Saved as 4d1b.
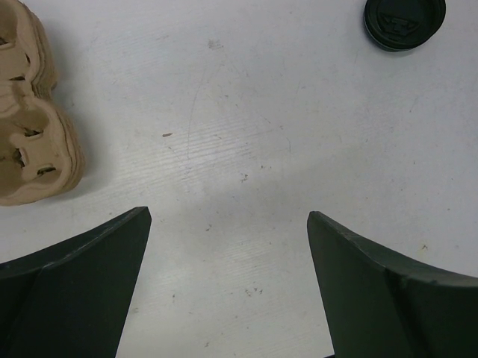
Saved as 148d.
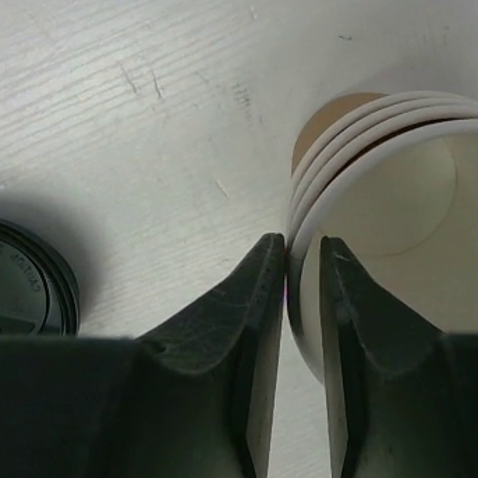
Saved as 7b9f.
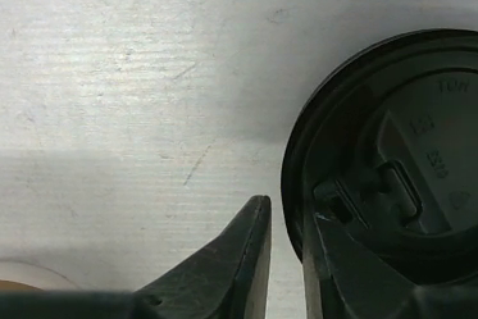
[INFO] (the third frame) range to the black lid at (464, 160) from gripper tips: 6.0 cm
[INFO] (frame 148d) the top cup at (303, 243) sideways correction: Right by 0.1 cm
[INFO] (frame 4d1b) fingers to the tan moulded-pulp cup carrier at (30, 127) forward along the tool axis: 16.9 cm
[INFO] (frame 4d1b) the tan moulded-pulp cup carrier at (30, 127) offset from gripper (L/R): Left by 23.0 cm
